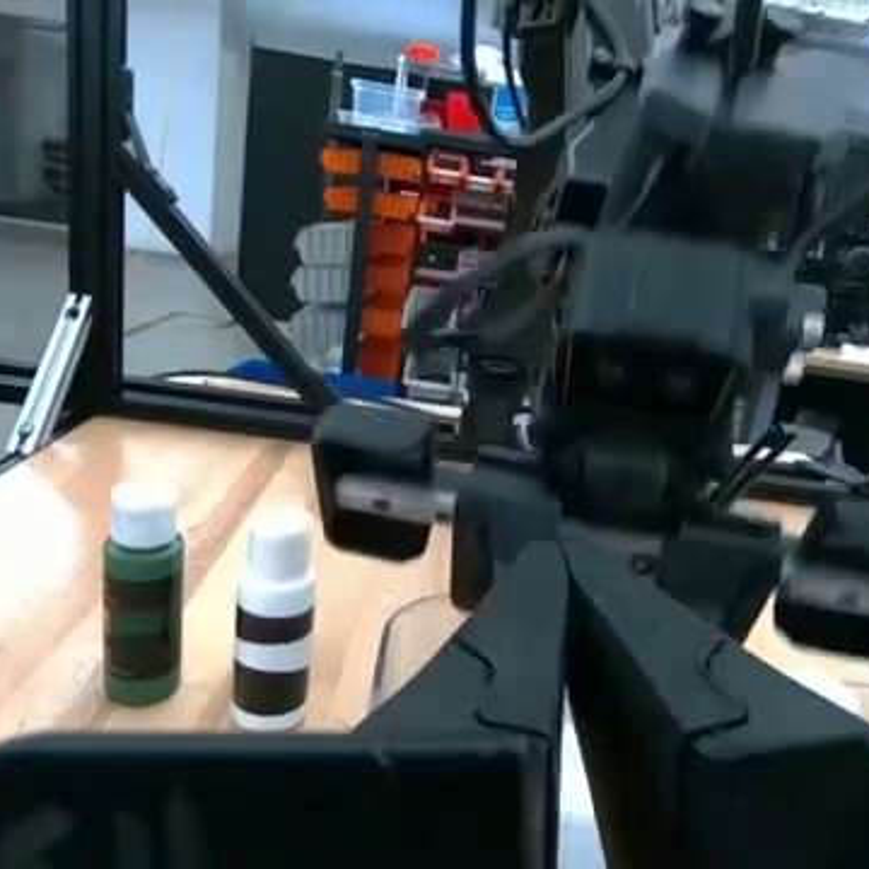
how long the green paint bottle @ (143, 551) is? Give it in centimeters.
10.1
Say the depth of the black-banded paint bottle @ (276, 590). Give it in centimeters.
32.2
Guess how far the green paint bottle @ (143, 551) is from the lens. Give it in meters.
0.333
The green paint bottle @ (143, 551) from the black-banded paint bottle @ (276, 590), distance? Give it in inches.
2.4
